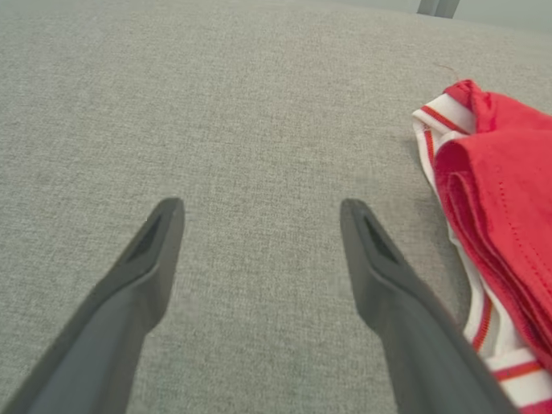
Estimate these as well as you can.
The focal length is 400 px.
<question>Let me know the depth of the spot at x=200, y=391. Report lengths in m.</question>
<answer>0.142</answer>
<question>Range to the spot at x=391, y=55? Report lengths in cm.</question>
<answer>30.8</answer>
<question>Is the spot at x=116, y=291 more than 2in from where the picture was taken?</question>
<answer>yep</answer>
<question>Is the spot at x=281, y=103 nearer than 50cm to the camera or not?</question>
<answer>yep</answer>
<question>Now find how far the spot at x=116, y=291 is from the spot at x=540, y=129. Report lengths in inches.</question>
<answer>7.7</answer>
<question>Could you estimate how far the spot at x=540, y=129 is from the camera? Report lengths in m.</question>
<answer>0.184</answer>
